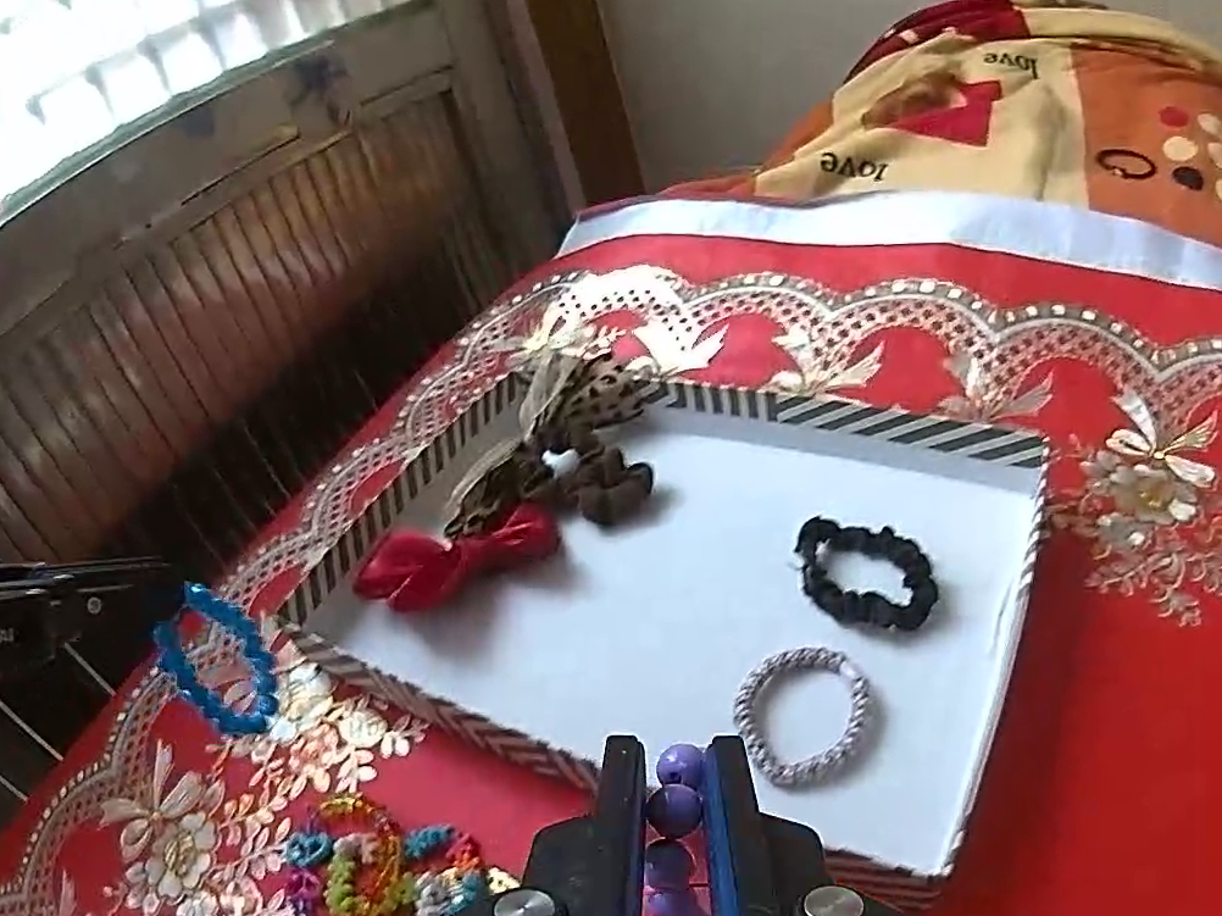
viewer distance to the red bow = 36.5 centimeters.
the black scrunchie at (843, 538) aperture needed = 6.1 centimeters.
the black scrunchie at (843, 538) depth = 34.5 centimeters.
